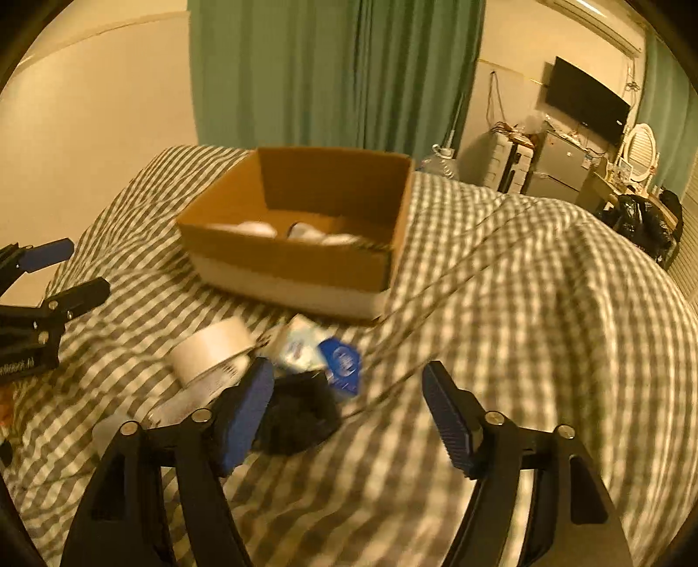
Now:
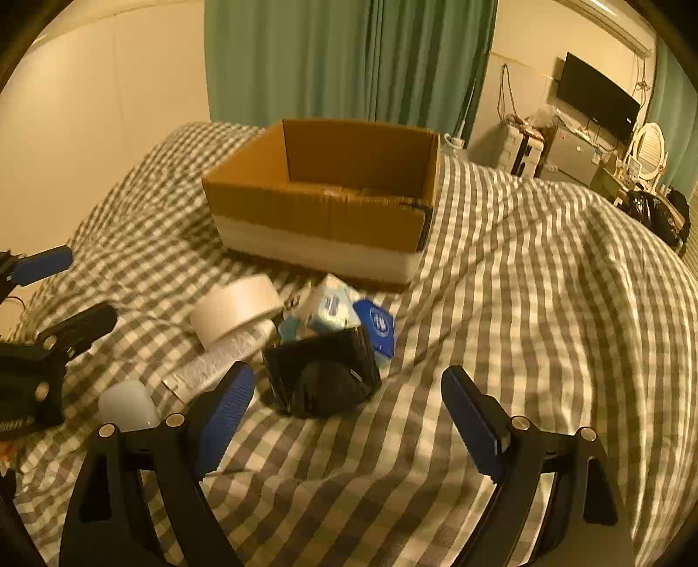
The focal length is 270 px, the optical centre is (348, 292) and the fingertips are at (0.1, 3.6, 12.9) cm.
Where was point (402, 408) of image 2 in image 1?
[357, 450]
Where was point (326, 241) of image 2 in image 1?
[295, 281]
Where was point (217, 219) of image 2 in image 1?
[193, 257]
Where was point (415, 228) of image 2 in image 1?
[376, 271]
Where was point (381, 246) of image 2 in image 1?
[346, 287]
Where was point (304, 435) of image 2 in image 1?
[270, 470]
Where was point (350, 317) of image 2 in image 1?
[314, 359]
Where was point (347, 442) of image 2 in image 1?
[305, 478]
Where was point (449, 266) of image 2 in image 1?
[422, 297]
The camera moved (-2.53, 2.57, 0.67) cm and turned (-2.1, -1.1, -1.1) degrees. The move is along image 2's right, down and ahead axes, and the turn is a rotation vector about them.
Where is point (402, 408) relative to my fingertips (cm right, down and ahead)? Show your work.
Same point in image 1: (357, 450)
Lens distortion: too large to triangulate
Estimated depth ≈ 14.7 cm
Right of the camera ≈ 3.2 cm
Down from the camera ≈ 6.9 cm
From the fingertips = (right, down, depth) − fingertips = (3.2, 6.9, 14.7) − (0.1, 3.6, 12.9) = (3.1, 3.3, 1.8) cm
Between the fingers? no
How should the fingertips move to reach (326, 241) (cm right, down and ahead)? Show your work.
Same point in image 1: (295, 281)
Lens distortion: small
Without the rotation = (295, 281) rotated by (2.1, 1.1, 1.1) degrees = (301, 270)
Disparity in y = 270 − 241 = 29 px
Pixels from centre = 270 − 292 = -22 px
Depth = (focal length × move down − pixels from centre × move ahead) / disparity = (270 × 2.57 − (-22) × 0.67) / 29 = (693.9 − (-14.74)) / 29 = 708.64 / 29 = 24.4 cm
Right of the camera = (x − centre x) × depth / focal length = (326 − 348) × 24.4 / 270 = -2.0 cm
Down from the camera = (y − centre y) × depth / focal length = (241 − 292) × 24.4 / 270 = -4.6 cm
From the fingertips = (right, down, depth) − fingertips = (-2.0, -4.6, 24.4) − (0.1, 3.6, 12.9) = (-2.1, -8.2, 11.5) cm
Between the fingers? no
